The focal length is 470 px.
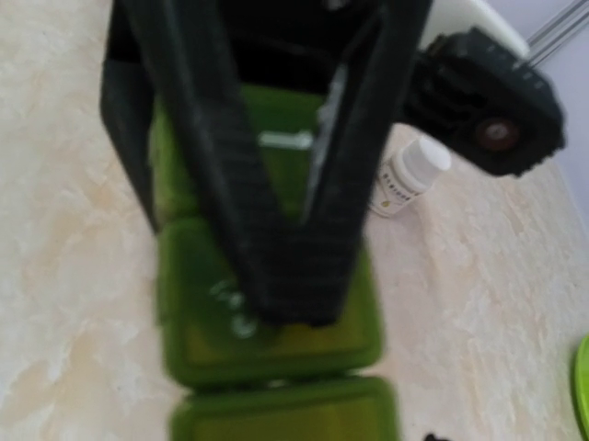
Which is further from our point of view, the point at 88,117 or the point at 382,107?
the point at 88,117

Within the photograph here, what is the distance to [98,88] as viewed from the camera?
0.25m

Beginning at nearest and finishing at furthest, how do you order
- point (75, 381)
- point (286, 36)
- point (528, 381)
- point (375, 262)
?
point (286, 36) < point (75, 381) < point (375, 262) < point (528, 381)

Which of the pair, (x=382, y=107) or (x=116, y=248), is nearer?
(x=382, y=107)

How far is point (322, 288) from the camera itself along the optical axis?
7.4 centimetres

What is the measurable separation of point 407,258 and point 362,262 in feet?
0.81

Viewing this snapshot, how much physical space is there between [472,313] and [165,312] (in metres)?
0.31

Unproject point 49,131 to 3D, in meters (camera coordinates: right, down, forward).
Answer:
(-0.120, -0.045, 0.217)

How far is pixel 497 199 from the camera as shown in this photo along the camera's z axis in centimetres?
44.6

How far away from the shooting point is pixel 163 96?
3.04 inches

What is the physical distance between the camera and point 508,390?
12.42 inches

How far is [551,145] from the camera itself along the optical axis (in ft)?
0.46

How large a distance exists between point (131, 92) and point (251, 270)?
0.07 meters

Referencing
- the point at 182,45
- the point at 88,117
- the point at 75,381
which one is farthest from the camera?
the point at 88,117

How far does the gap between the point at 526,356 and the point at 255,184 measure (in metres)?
0.36

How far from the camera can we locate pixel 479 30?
0.13m

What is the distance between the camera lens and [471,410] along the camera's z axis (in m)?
0.29

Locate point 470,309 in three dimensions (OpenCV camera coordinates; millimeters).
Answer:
(135, 66, 335)

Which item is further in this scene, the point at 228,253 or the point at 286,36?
the point at 286,36

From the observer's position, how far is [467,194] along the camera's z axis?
1.362ft

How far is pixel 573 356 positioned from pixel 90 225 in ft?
1.39

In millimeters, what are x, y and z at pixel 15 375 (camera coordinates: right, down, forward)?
(-106, 60, 160)

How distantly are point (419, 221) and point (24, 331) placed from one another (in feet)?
0.91
